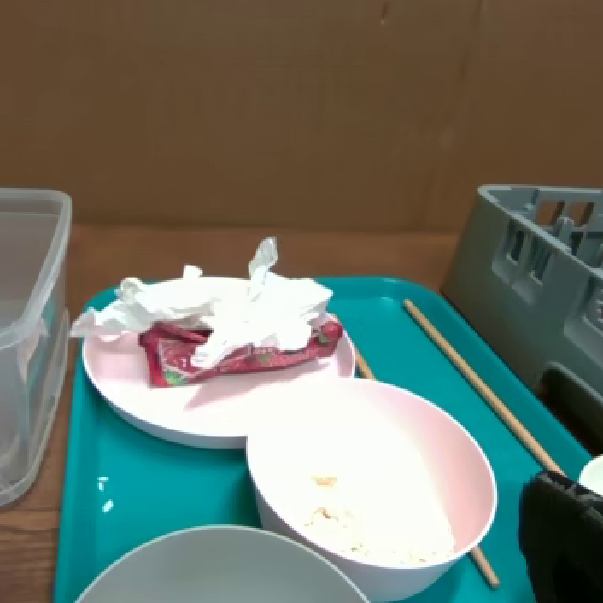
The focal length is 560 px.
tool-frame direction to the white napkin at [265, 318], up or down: Down
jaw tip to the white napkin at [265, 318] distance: 279mm
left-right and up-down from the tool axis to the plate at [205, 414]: Left by 32mm, then down by 148mm
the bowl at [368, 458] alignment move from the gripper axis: Right by 64mm, then down by 152mm
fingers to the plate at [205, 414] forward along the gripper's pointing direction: 211mm
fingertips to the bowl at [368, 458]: 241mm
